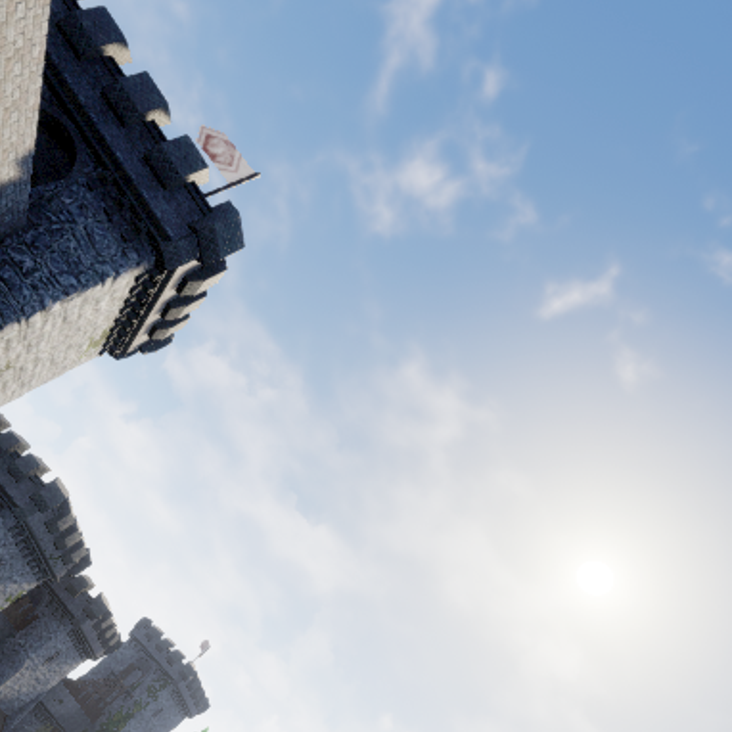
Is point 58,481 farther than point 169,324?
Yes

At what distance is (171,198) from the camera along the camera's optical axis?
70.9ft

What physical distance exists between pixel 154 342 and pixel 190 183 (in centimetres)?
1039

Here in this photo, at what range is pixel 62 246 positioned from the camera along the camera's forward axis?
765 inches

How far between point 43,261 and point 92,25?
856 cm

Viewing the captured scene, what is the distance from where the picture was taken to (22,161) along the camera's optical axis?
15.8 m

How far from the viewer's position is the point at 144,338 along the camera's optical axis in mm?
28781

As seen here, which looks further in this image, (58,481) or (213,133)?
(58,481)

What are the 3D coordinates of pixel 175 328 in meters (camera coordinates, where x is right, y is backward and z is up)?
(-9.10, -28.47, 1.62)

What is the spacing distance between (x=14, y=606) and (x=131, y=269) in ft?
134

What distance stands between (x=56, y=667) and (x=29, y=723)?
11.6 metres

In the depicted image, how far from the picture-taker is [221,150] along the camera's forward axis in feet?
86.9

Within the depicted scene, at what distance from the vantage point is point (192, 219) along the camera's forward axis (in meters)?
21.8

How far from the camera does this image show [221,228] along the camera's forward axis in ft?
71.8

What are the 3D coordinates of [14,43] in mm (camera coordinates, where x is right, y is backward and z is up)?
(-7038, -12348, 6310)

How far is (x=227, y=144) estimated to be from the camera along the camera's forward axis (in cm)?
2676

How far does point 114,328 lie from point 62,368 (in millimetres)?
3433

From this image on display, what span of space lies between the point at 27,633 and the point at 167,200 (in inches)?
1843

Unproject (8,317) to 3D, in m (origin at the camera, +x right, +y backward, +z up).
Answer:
(-10.91, -17.88, 1.42)

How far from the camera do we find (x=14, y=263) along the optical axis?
18434 mm
